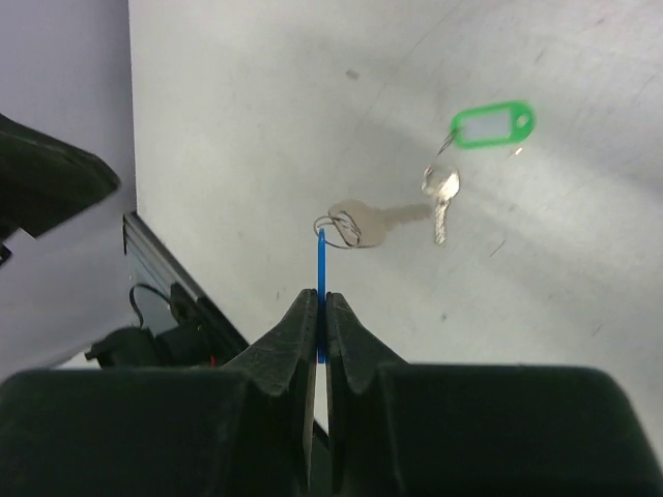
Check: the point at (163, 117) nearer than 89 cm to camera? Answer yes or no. Yes
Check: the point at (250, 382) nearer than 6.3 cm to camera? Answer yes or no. Yes
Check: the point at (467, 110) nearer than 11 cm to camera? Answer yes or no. No
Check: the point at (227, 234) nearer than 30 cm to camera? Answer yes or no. No
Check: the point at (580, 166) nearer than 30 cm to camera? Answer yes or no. Yes
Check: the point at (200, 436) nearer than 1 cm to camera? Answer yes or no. No
